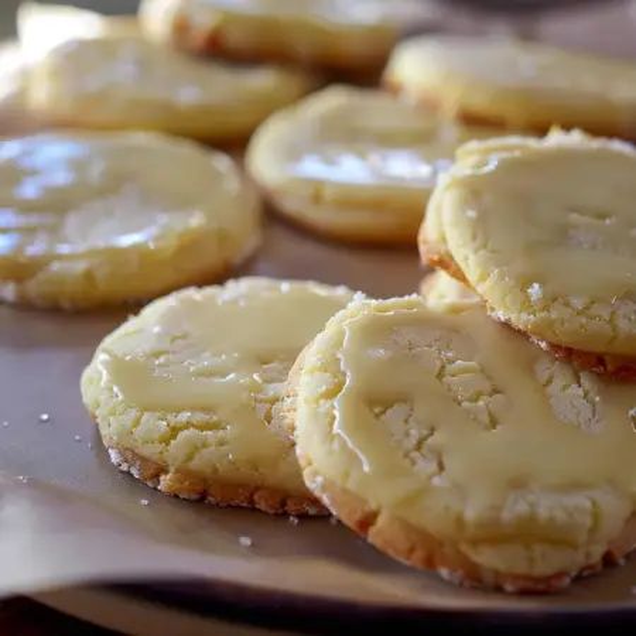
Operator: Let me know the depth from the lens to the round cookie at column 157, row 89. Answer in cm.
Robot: 43.5cm
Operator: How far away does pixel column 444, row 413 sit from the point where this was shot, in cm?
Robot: 30.6cm
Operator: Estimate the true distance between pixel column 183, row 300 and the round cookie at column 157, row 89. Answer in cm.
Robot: 10.4cm
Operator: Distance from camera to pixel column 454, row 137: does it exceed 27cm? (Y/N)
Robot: Y
